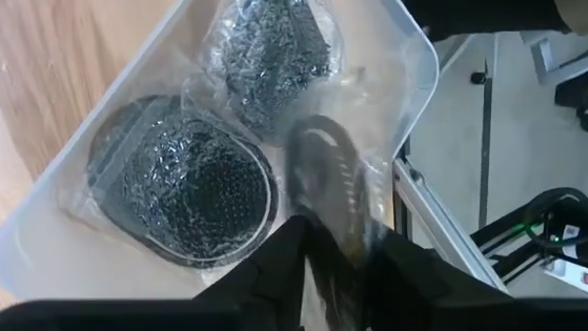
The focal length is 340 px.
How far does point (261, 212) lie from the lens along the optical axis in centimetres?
16.6

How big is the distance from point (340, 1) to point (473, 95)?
180.9 centimetres

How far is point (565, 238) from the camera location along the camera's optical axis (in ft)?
1.281

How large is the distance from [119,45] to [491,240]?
38.5cm

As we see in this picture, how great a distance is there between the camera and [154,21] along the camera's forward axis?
175 mm

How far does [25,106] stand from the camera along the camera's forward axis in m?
0.156

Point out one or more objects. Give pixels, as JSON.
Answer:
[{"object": "clear bin", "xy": [409, 50]}]

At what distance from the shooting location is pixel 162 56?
0.177 meters

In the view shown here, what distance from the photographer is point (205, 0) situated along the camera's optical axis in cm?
18.2

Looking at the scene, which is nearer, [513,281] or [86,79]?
[86,79]

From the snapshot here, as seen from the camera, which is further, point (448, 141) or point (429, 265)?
point (448, 141)

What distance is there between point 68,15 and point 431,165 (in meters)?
1.709

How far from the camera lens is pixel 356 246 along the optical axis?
3.32 inches

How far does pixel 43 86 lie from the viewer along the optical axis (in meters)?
0.158

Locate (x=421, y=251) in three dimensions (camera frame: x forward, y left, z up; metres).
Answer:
(0.078, -0.029, -0.020)

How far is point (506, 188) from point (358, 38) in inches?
90.50

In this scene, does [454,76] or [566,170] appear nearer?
[454,76]

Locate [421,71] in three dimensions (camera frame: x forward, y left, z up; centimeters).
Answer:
(18.9, -7.2, 5.3)
